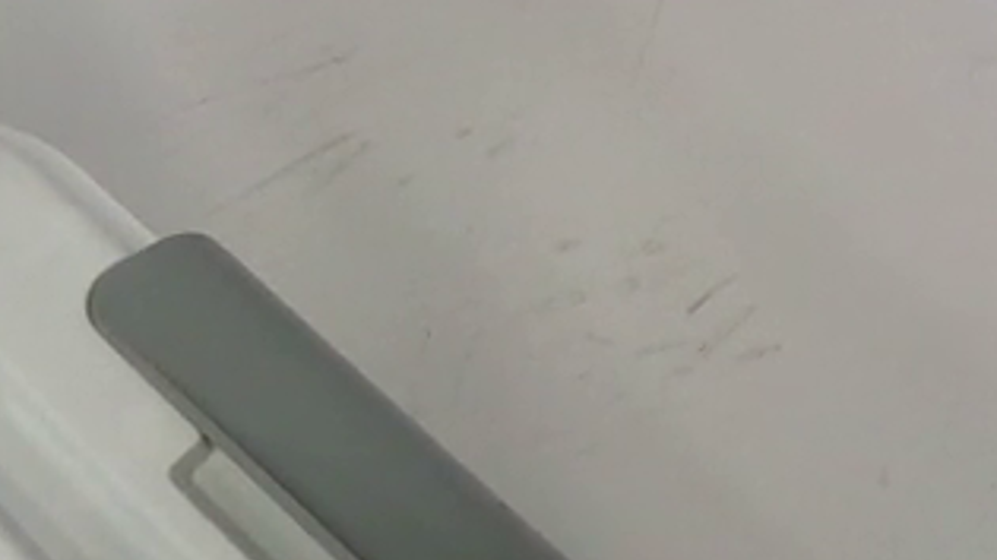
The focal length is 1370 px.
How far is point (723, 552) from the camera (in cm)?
31.8
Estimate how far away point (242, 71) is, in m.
0.379
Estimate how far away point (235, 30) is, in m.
0.386
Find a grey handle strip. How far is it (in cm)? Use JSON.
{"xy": [226, 349], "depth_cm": 16.5}
